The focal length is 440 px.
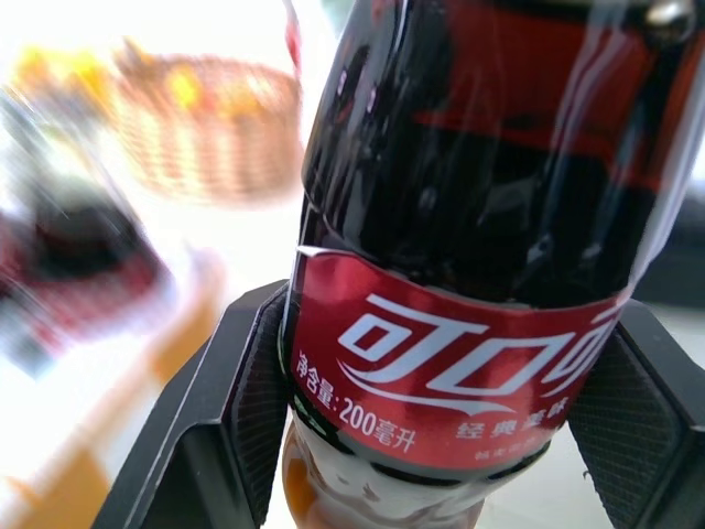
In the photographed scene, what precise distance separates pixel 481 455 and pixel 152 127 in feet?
1.334

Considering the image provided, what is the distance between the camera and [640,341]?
0.216ft

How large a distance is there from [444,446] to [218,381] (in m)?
0.033

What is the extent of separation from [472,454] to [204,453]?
1.44 inches

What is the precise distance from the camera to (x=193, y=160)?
0.397 meters

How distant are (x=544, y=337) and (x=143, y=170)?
16.92 inches

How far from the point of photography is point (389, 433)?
0.199 ft

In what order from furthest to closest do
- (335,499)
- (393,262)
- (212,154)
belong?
(212,154), (335,499), (393,262)

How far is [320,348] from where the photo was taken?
0.062 metres

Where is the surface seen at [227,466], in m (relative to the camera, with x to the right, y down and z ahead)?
(-0.017, 0.027, 0.058)

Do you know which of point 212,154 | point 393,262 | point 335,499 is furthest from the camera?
point 212,154

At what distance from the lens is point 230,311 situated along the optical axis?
2.88 inches

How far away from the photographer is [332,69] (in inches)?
2.44

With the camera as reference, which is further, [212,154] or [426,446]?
[212,154]

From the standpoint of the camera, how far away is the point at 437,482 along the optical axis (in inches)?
2.50

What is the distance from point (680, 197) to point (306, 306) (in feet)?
0.174

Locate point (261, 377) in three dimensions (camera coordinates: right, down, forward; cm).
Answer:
(-1.3, 1.7, 6.6)

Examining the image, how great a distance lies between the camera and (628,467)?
63 millimetres

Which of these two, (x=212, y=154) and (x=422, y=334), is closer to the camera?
(x=422, y=334)

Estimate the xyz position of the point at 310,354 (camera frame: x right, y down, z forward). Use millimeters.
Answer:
(-6, 13, 64)

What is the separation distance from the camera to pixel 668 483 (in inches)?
2.26

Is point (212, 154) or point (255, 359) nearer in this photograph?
point (255, 359)

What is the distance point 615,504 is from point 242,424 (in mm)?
58
